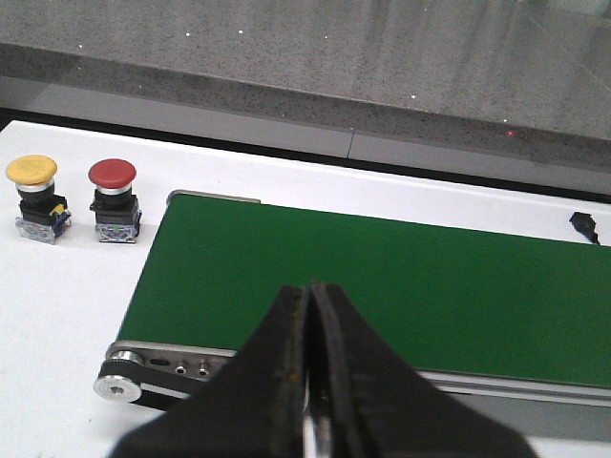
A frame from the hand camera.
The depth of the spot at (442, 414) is 0.063 metres.
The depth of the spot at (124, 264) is 0.430 metres.
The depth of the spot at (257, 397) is 0.067 metres.
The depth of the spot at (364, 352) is 0.083 metres.
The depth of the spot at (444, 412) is 0.064 metres.
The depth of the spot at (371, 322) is 0.336 metres.
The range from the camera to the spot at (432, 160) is 0.598 metres.
